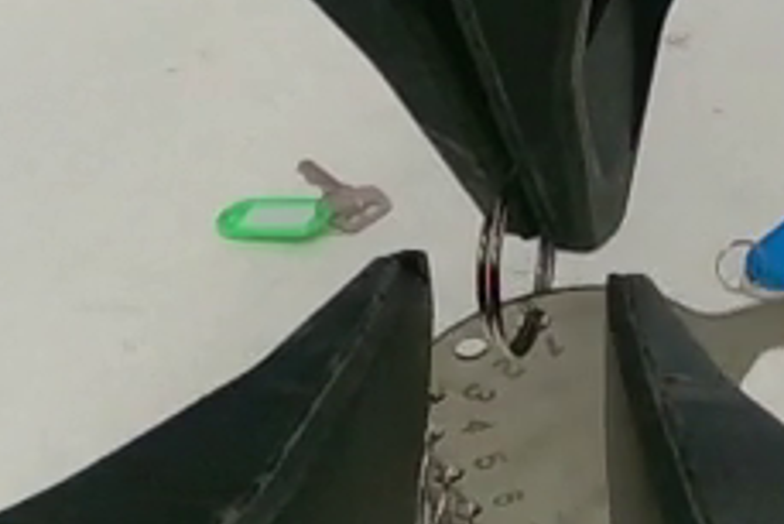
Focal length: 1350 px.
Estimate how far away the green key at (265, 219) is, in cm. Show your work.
Actual span ~ 4.6 cm
Edges: (220, 219), (330, 219)
Apparent span = 330 - 220 = 110 px
Distance = focal length * actual span / apparent span = 1350 * 4.6 / 110 = 56.5 cm
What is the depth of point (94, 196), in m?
0.56
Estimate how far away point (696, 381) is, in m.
0.11
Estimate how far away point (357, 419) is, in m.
0.10
